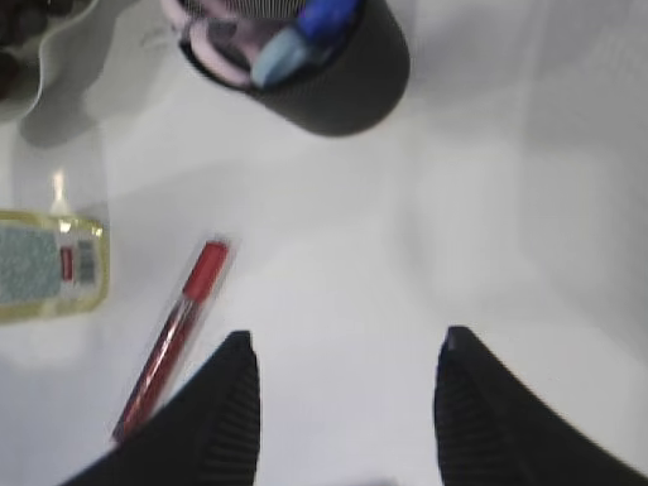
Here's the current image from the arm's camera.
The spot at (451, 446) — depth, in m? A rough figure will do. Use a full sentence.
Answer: From where the picture was taken, the spot at (451, 446) is about 0.11 meters away.
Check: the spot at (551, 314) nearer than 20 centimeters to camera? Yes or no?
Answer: no
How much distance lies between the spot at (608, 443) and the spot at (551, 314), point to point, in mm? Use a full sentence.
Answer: The 3D distance between the spot at (608, 443) and the spot at (551, 314) comes to 64 millimeters.
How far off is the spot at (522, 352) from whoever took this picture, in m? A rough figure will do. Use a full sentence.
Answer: From the lens, the spot at (522, 352) is about 0.30 meters away.
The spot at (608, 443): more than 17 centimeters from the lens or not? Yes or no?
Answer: yes
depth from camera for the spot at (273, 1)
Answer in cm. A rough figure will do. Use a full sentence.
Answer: Relative to the camera, the spot at (273, 1) sits at a depth of 30 centimeters.
